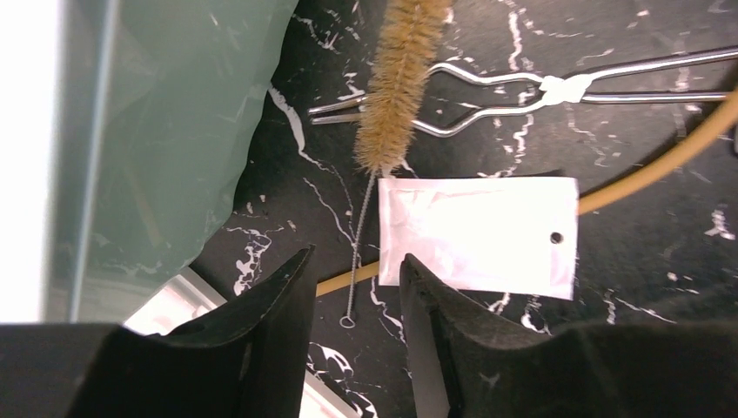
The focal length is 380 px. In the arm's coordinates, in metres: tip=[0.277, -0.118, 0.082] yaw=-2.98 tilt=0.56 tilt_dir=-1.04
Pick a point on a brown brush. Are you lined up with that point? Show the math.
Brown brush: pixel (411, 34)
Where the gripper would land: (383, 205)
Gap right in the picture ~ 0.013 m
Gap up in the picture ~ 0.084 m
Picture right, in the arm's axes = (cos(yaw), sin(yaw)) = (cos(-2.98), sin(-2.98)) = (-0.987, -0.161)
Picture up, in the arm's axes = (-sin(yaw), cos(yaw)) = (0.161, -0.987)
Move = gap right * picture right + gap up * picture up = 0.013 * (-0.987, -0.161) + 0.084 * (0.161, -0.987) = (0.001, -0.085) m
New position = tip + move = (0.277, -0.118) + (0.001, -0.085) = (0.278, -0.203) m
Distance to move = sqrt(0.001**2 + (-0.085)**2) = 0.085 m
Lined up (within 0.02 m)? 0.085 >= 0.02, so no
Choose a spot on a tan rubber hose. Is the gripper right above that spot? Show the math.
Tan rubber hose: pixel (647, 174)
Where the gripper would land: (383, 205)
Gap right in the picture ~ 0.122 m
Gap up in the picture ~ 0.027 m
Picture right, in the arm's axes = (cos(yaw), sin(yaw)) = (cos(-2.98), sin(-2.98)) = (-0.987, -0.161)
Picture up, in the arm's axes = (-sin(yaw), cos(yaw)) = (0.161, -0.987)
Move = gap right * picture right + gap up * picture up = 0.122 * (-0.987, -0.161) + 0.027 * (0.161, -0.987) = (-0.116, -0.046) m
New position = tip + move = (0.277, -0.118) + (-0.116, -0.046) = (0.161, -0.164) m
Distance to move = sqrt((-0.116)**2 + (-0.046)**2) = 0.125 m
Lined up (within 0.02 m)? 0.125 >= 0.02, so no
